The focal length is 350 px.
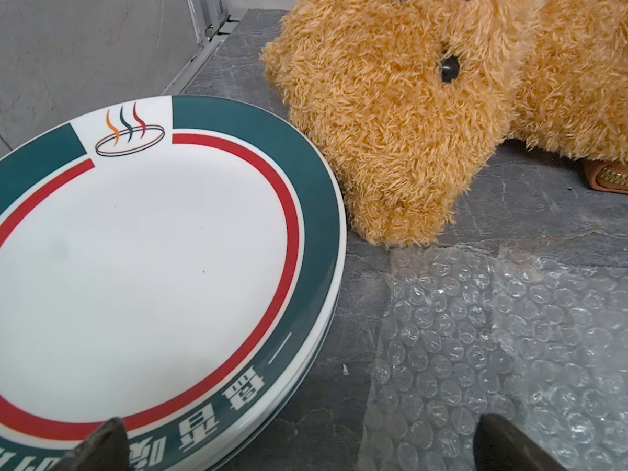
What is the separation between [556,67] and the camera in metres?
0.187

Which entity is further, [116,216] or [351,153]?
[116,216]

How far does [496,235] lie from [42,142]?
0.268 metres

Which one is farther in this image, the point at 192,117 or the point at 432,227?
the point at 192,117

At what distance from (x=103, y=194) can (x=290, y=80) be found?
0.122 metres

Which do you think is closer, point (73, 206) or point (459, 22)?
point (459, 22)

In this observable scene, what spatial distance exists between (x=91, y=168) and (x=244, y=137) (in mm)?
94

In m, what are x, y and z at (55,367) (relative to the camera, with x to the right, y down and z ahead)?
(-0.110, 0.053, 0.143)

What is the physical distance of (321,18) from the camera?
0.570 ft

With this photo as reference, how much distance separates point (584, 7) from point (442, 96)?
0.362ft

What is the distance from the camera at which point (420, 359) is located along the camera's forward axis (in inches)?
6.14

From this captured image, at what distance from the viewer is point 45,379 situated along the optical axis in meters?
0.139

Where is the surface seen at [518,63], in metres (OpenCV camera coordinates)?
(0.092, -0.072, 0.164)

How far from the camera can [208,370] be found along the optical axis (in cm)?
14.0

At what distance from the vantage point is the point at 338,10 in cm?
17.1

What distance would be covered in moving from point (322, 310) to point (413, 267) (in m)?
0.076

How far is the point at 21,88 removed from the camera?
0.257 metres

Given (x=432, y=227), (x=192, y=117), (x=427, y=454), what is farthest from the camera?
(x=192, y=117)

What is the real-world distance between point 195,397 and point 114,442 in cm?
4.8

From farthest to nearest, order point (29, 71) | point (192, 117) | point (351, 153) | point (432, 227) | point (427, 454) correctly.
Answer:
point (29, 71)
point (192, 117)
point (432, 227)
point (351, 153)
point (427, 454)

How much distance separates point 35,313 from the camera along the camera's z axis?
0.518 ft

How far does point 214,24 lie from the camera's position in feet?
1.413

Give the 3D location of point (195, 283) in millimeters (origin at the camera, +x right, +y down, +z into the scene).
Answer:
(-57, 22, 167)
